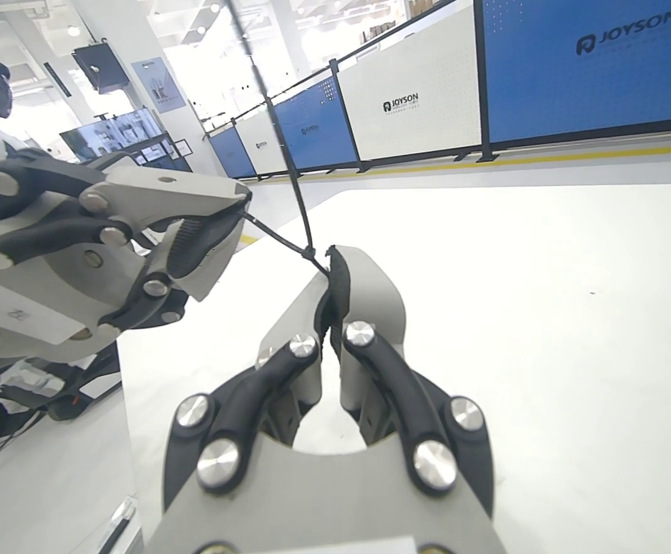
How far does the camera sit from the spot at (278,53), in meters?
4.257 meters
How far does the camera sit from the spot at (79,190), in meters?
0.105 meters
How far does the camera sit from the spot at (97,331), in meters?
0.137 meters
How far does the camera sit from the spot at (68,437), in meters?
1.330 meters
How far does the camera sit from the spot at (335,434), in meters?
0.220 meters
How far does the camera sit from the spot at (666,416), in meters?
0.152 meters
